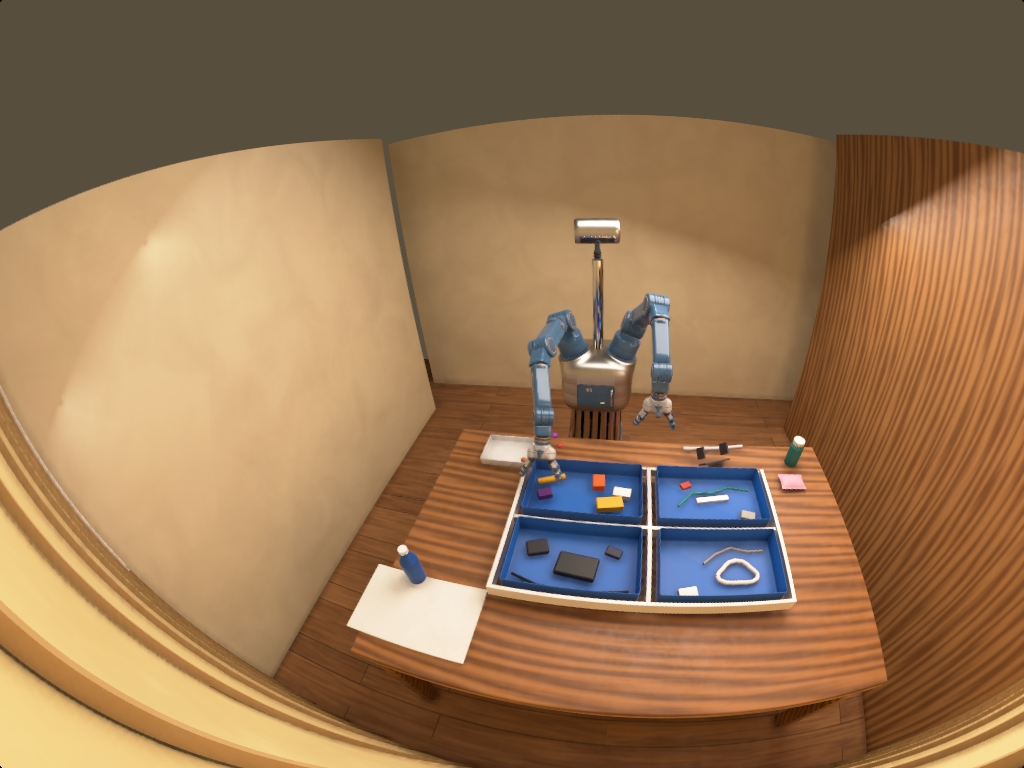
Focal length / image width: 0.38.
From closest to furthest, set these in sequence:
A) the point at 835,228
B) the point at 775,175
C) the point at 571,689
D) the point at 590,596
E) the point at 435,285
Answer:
the point at 571,689
the point at 590,596
the point at 835,228
the point at 775,175
the point at 435,285

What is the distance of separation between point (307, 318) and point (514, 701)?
6.319 feet

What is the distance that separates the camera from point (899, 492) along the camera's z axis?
112.1cm

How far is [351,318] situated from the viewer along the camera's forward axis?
2.191 m

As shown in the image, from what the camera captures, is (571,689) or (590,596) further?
(590,596)

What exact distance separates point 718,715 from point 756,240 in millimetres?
2893

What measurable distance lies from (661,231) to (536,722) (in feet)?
10.127

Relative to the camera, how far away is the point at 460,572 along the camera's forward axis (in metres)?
1.235

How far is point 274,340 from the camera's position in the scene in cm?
160.4

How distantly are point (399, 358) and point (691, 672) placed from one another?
260.3 cm

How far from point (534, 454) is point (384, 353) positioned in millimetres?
1597

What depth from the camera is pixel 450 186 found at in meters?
2.714

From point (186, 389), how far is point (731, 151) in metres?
3.404

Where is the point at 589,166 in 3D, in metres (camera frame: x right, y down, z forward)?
(0.553, -1.551, 2.407)

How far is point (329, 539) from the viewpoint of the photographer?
2.002 m

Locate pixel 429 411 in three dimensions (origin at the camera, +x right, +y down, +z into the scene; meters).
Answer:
(-0.721, 0.240, 3.306)

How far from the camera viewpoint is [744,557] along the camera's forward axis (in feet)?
3.544

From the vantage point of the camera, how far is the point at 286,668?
1.427m

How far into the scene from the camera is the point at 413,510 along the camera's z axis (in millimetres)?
2428

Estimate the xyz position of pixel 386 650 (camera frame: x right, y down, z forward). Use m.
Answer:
(-0.400, 0.850, 0.978)

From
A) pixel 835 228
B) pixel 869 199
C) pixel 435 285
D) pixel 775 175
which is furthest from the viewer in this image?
pixel 435 285

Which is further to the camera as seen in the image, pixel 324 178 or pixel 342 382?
pixel 342 382

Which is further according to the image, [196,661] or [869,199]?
[869,199]
